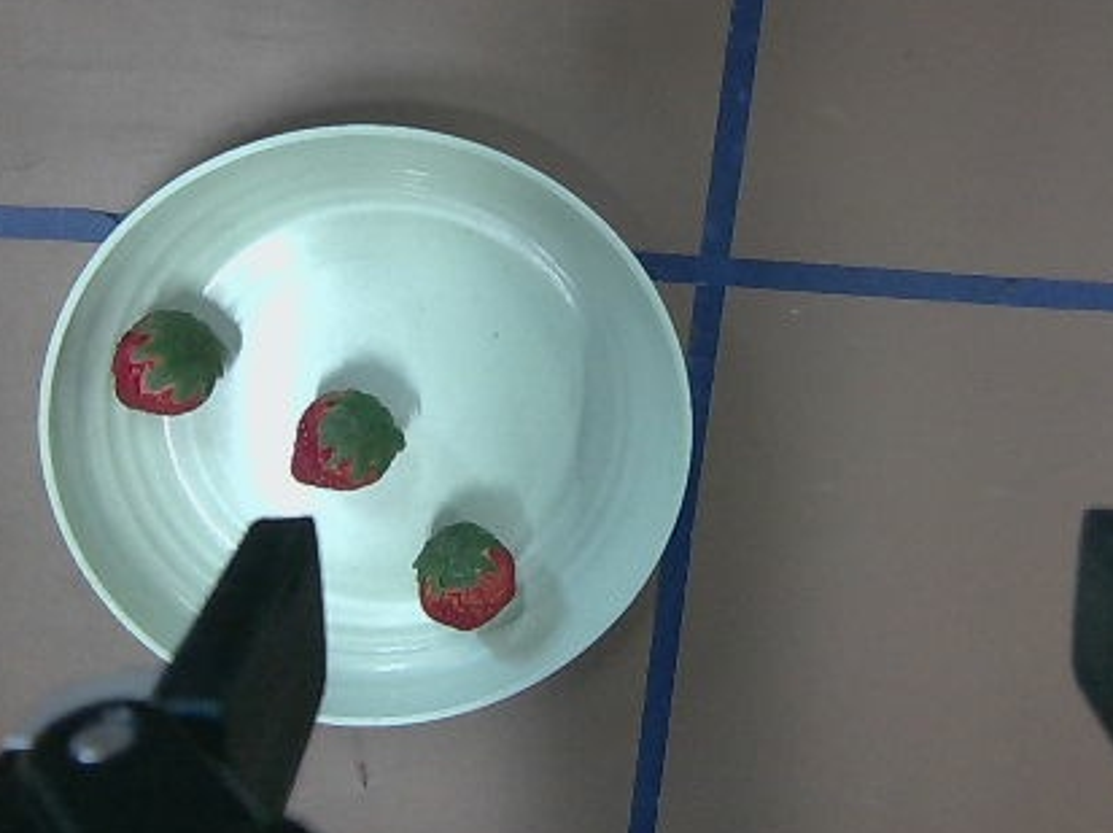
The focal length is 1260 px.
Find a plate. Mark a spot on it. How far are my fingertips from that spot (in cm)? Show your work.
Where the fingertips would meet: pixel (697, 545), depth ≈ 15.9 cm
Plate: pixel (413, 268), depth ≈ 38.8 cm
Ahead = object depth - fingertip depth = 38.8 - 15.9 = 22.9 cm
Right of the fingertips ≈ -7.1 cm
Down from the fingertips ≈ -3.0 cm
Straight-line distance = √(ahead² + right² + down²) = √(22.9² + (-7.1)² + (-3.0)²) = 24.2 cm
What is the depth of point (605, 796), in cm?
45.2
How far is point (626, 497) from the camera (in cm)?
40.4
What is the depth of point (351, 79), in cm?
38.0
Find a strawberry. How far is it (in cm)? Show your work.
Location: (462, 564)
Edge pixels: (427, 542), (498, 613)
Span in the image = √((498 - 427)² + (613 - 542)²) = 100 px
Real span ≈ 3.2 cm
Distance from the camera = focal length · real span / span in the image = 1260 · 3.2 / 100 = 40.3 cm
